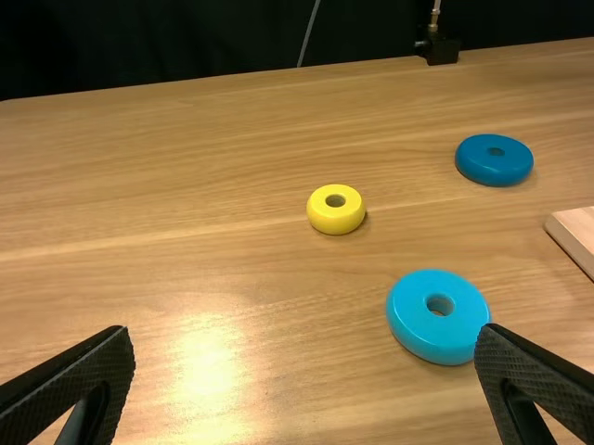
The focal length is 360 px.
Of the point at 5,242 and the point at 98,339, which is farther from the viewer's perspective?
the point at 5,242

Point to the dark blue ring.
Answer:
[493, 170]

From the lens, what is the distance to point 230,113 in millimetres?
469

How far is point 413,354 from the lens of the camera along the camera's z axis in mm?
217

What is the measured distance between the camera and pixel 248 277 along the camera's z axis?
0.883 ft

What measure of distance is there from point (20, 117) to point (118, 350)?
0.576m

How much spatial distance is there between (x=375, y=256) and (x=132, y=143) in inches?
12.63

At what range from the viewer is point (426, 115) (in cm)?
43.4

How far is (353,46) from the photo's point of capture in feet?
2.017

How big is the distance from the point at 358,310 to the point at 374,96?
330mm

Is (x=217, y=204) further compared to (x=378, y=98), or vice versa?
(x=378, y=98)

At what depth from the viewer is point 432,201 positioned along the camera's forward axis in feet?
1.046

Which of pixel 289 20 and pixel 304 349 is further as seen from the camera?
pixel 289 20

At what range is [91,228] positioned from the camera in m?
0.320

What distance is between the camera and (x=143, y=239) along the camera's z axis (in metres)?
0.306

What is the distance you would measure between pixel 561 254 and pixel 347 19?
49.2 cm

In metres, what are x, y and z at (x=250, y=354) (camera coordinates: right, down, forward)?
(-0.031, 0.083, 0.224)

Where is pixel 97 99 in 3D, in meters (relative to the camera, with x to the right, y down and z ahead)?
(-0.297, -0.178, 0.529)
